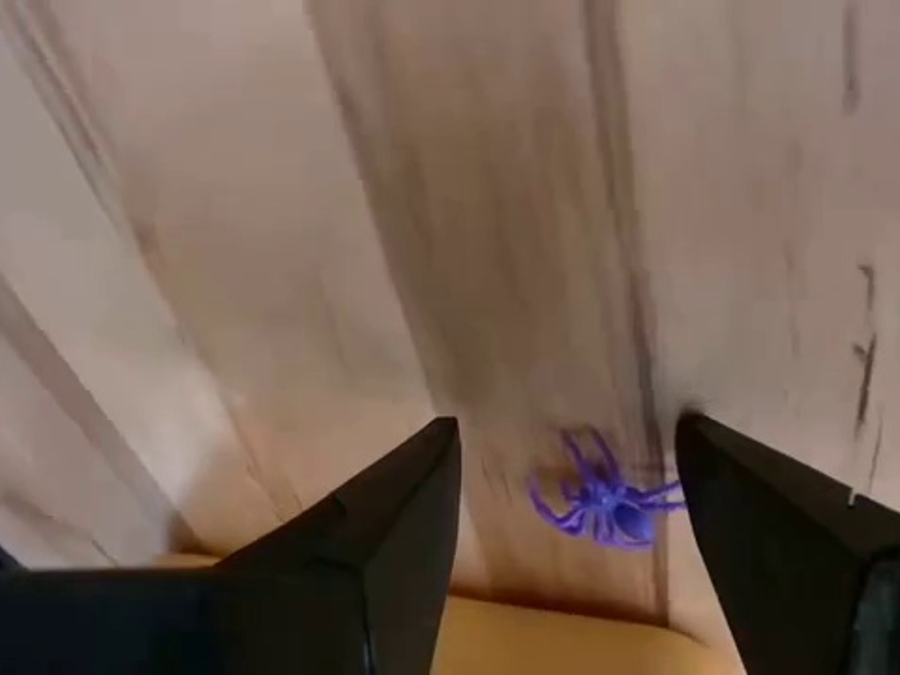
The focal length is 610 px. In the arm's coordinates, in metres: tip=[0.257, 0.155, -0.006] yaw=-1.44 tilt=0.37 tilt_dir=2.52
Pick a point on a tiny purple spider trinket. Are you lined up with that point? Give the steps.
Tiny purple spider trinket: at (604, 505)
Where the gripper would land: (584, 428)
Gap right in the picture: about 0.005 m
Gap up in the picture: about -0.020 m
Picture right, in the arm's axes = (cos(yaw), sin(yaw)) = (cos(-1.44), sin(-1.44)) = (0.130, -0.991)
Picture up, in the arm's axes = (-sin(yaw), cos(yaw)) = (0.991, 0.130)
Move = gap right * picture right + gap up * picture up = 0.005 * (0.130, -0.991) + (-0.020) * (0.991, 0.130) = (-0.019, -0.008) m
Target = tip + move = (0.257, 0.155) + (-0.019, -0.008) = (0.238, 0.147) m
Distance to move = sqrt((-0.019)^2 + (-0.008)^2) = 0.021 m
Lined up (within 0.02 m)? 0.021 >= 0.02, so no
